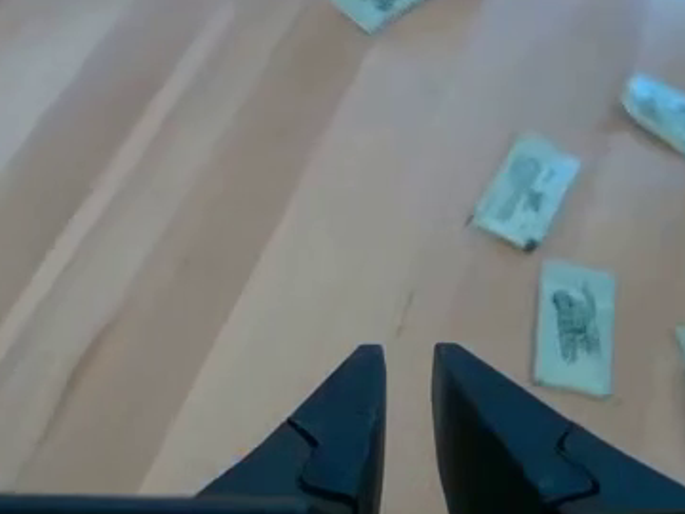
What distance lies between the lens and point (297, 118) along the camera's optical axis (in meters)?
0.33

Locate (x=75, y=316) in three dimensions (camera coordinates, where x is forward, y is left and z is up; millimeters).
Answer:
(279, 123, -27)

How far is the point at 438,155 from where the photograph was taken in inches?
12.69

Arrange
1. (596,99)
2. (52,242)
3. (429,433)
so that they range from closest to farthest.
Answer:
(429,433)
(52,242)
(596,99)

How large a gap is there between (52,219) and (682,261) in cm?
30.9

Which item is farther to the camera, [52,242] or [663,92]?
[663,92]

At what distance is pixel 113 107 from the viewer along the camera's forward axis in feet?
1.07

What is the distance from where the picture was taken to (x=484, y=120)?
333 millimetres

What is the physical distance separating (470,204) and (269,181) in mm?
102

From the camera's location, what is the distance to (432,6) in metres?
0.36

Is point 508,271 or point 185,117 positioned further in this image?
point 185,117

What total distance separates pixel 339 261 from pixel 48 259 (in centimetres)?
13.9

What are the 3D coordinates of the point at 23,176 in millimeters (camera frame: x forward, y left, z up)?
(307, 161, 41)

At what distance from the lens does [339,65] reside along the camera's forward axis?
13.55 inches

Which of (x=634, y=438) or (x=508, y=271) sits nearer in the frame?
(x=634, y=438)

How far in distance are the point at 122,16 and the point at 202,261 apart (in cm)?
16.5

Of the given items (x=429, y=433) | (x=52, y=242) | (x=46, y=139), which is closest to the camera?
(x=429, y=433)

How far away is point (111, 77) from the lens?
1.098ft

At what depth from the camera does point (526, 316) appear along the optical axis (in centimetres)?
28.8

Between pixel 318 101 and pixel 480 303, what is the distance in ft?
0.45

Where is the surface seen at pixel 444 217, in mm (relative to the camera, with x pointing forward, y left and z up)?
(308, -50, 19)

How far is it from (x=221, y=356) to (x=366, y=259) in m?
0.08

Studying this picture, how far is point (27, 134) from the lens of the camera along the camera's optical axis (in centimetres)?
31.8
